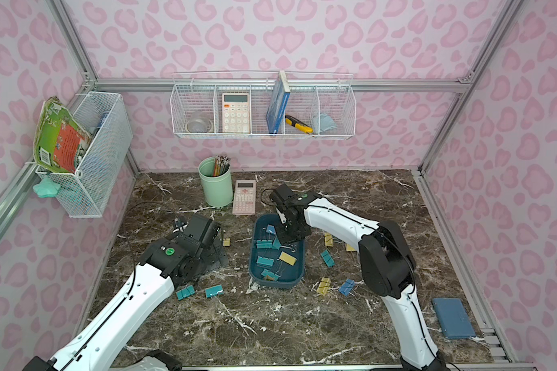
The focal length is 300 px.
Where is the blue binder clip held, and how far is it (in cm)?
(345, 288), 89.7 cm
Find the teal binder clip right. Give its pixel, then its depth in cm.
(329, 261), 95.9 cm
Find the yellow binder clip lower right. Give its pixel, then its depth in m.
(325, 282), 0.914 m
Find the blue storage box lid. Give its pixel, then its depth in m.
(453, 317), 0.829 m
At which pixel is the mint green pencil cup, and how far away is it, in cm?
(217, 190), 109.7 cm
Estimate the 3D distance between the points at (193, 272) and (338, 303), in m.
0.508
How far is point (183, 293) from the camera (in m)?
0.897
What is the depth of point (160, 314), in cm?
87.3
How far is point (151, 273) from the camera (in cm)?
49.5
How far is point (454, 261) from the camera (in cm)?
99.1
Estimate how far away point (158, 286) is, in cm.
47.9
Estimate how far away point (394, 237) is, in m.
0.587
